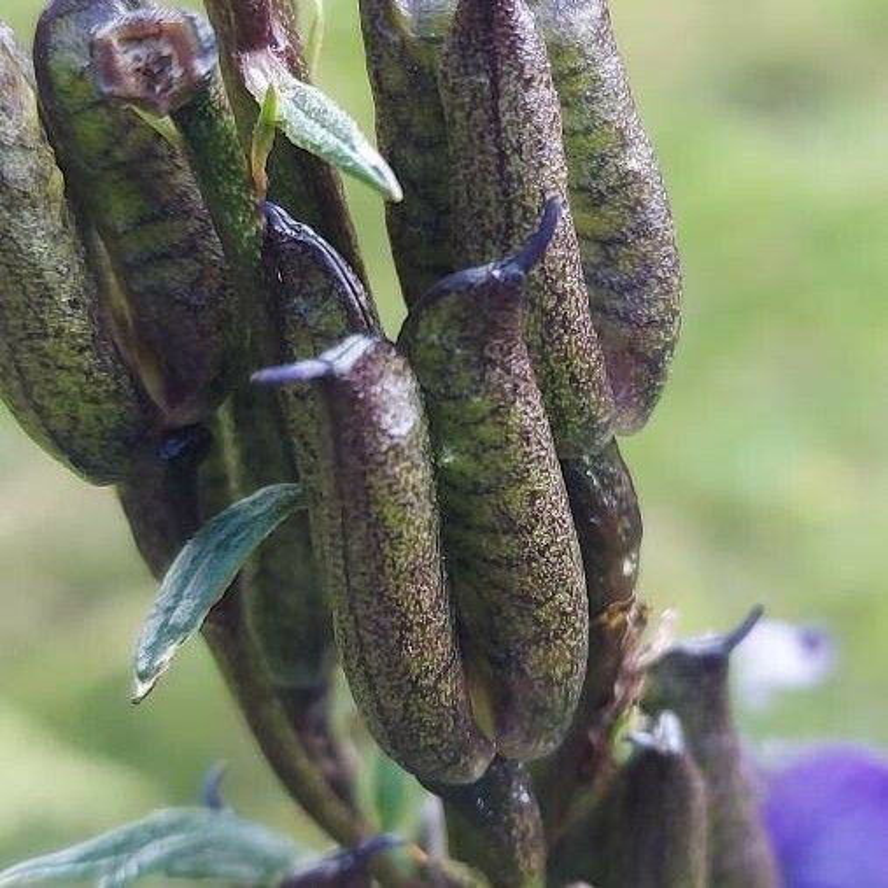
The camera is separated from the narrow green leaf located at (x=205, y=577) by 8.8 centimetres.
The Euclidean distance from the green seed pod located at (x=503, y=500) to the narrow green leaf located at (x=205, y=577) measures 1.2 centimetres.
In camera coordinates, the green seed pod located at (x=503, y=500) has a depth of 8.4 centimetres.
